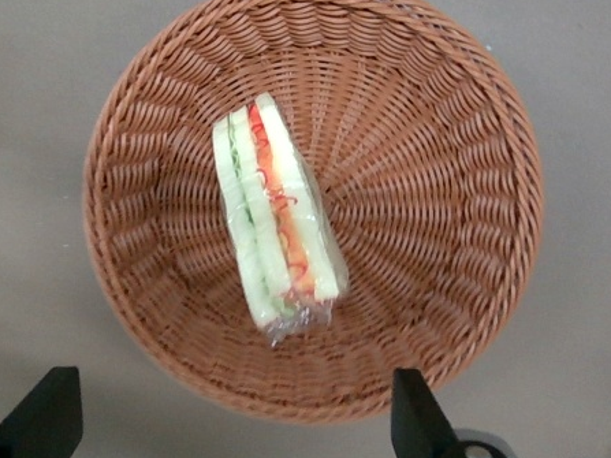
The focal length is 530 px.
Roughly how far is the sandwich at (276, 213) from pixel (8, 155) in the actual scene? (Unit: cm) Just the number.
23.1
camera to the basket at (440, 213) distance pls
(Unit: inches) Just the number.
14.9
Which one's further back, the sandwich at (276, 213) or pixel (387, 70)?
pixel (387, 70)
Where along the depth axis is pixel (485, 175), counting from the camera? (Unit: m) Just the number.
0.353
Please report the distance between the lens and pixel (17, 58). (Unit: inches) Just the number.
14.5
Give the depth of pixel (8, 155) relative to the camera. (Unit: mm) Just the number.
386
